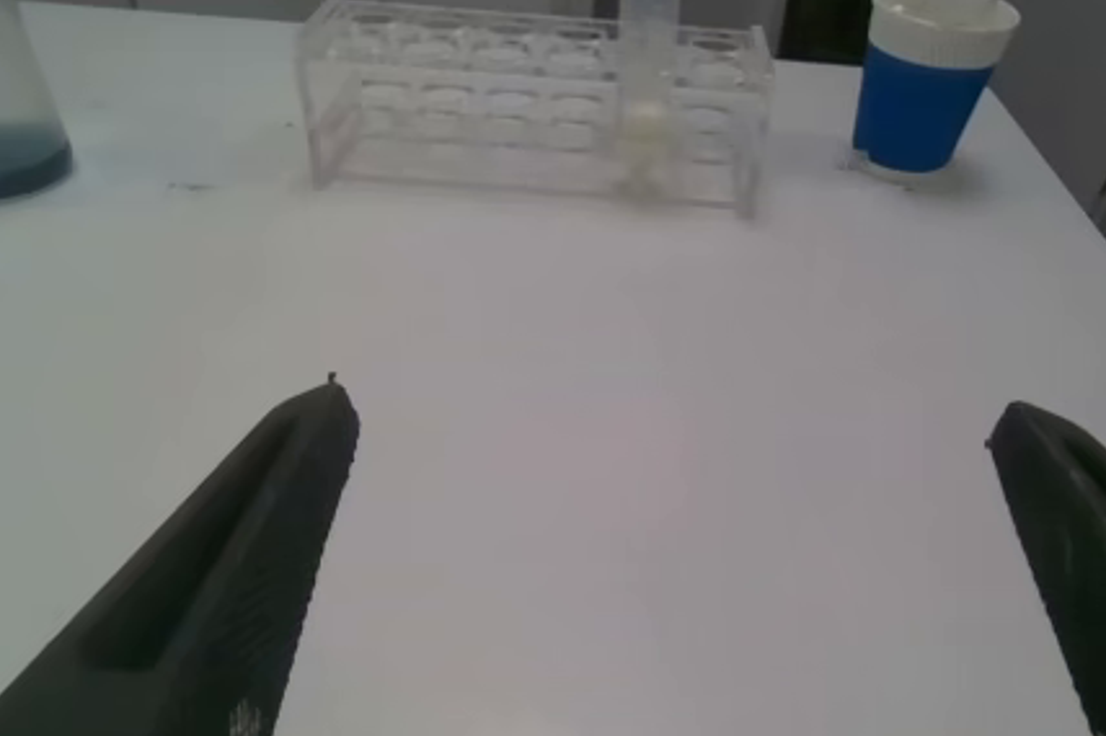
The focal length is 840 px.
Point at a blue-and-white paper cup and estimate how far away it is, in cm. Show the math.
Position in the image: (939, 27)
Edges: (865, 74), (980, 90)
Size in the image = √((980 - 865)² + (90 - 74)²) = 116 px
Actual size ≈ 6.2 cm
Distance = focal length · actual size / size in the image = 840 · 6.2 / 116 = 44.9 cm
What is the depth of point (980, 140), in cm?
53.9
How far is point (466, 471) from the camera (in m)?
0.305
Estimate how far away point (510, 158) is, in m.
0.456
